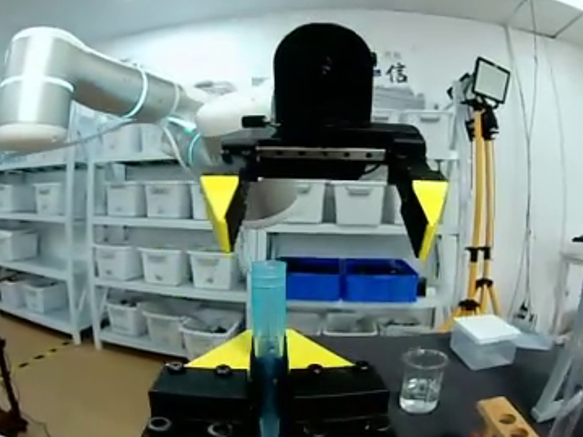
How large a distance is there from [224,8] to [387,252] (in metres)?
2.286

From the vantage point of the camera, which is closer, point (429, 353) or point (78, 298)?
point (429, 353)

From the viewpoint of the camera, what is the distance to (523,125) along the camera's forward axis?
2.212 metres

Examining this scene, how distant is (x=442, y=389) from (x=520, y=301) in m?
2.370

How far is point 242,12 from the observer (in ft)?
7.985

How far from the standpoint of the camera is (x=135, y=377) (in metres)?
1.736

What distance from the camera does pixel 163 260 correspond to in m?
1.987

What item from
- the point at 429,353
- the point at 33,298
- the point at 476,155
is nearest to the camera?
the point at 429,353

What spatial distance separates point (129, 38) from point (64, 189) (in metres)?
1.521

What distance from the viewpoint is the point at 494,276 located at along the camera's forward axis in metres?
2.249

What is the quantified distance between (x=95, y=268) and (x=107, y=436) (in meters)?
1.230

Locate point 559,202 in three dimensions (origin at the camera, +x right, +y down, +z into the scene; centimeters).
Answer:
(222.2, -11.3, 219.0)

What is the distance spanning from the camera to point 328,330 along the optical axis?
6.752 feet

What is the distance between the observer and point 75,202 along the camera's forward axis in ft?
7.258

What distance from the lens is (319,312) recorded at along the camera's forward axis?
2.214 meters

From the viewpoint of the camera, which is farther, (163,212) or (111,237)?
(111,237)

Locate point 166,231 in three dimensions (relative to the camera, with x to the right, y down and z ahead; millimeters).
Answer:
(-937, 101, 2457)
